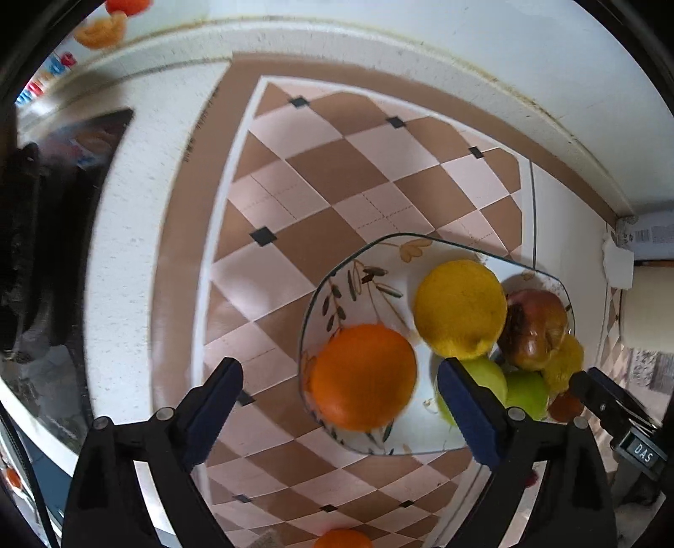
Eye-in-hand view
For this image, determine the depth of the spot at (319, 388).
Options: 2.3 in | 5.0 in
5.0 in

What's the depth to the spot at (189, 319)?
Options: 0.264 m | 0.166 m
0.166 m

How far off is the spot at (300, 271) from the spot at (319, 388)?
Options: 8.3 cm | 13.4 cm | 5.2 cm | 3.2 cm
8.3 cm

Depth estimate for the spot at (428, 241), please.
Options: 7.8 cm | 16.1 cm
16.1 cm

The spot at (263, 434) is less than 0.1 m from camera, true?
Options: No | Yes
No

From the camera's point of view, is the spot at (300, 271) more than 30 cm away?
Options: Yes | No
No

